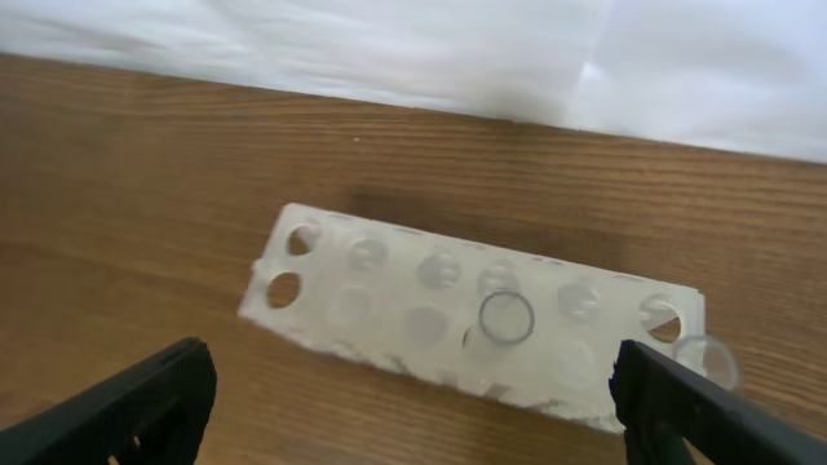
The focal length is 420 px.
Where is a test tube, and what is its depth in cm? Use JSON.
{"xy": [508, 317], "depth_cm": 16.4}
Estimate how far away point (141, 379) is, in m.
0.079
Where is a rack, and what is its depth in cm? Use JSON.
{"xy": [387, 304], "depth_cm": 17.2}
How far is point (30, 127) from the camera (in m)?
0.360
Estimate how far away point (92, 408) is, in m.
0.068
